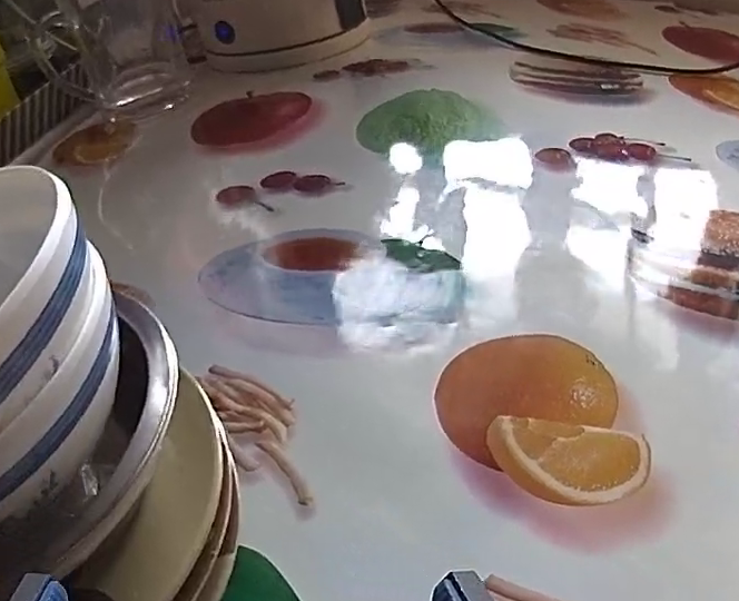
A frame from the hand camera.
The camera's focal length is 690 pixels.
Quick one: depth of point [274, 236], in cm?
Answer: I'd say 33.0 cm.
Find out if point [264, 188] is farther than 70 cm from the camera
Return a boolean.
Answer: false
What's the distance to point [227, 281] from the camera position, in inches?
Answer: I'd estimate 12.1 in.
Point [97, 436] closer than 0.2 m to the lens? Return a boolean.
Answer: true
